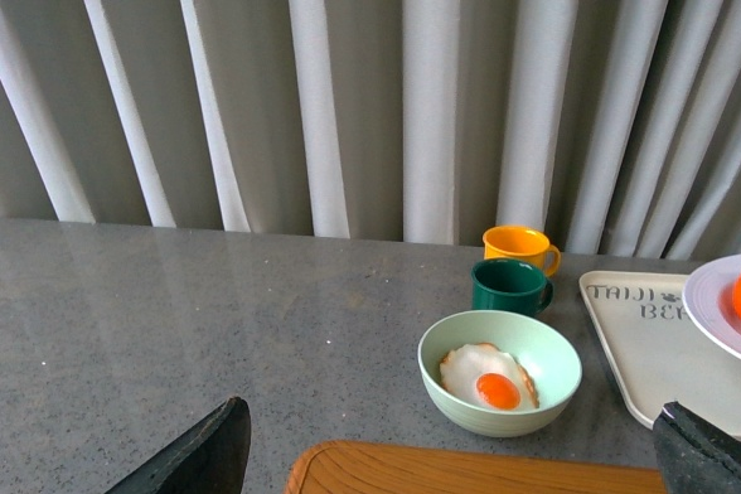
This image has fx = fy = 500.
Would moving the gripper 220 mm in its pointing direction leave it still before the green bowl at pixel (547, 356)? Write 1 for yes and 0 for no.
1
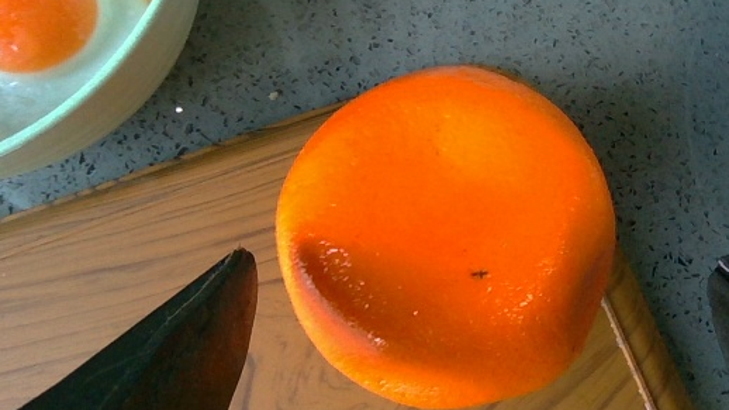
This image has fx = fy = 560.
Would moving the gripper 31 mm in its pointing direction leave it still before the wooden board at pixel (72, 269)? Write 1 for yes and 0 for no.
1
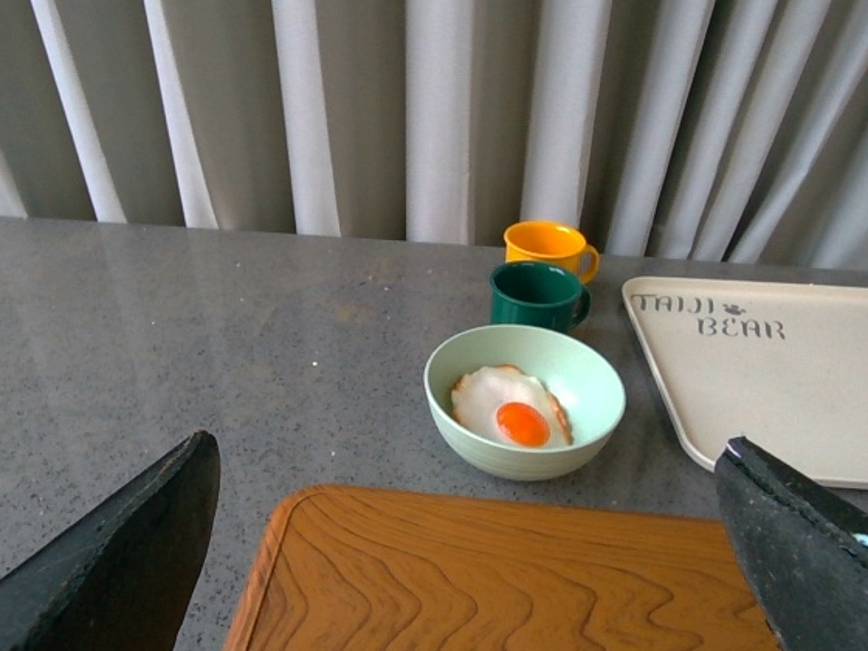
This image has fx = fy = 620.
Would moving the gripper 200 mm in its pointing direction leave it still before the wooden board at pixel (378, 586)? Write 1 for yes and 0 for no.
0
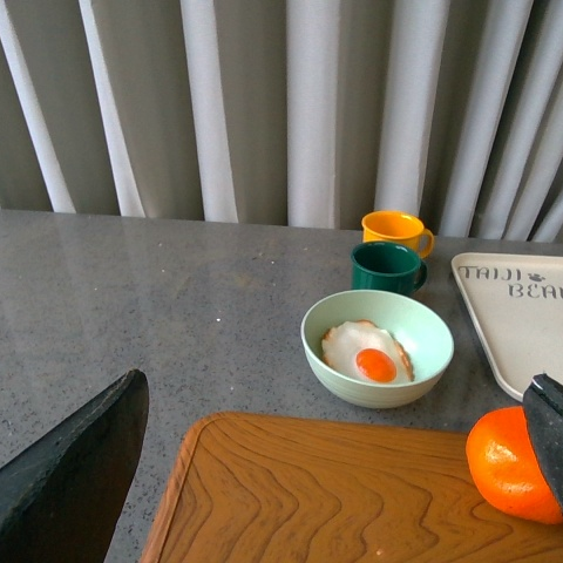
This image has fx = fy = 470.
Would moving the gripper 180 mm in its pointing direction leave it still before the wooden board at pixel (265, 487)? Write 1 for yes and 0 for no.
0
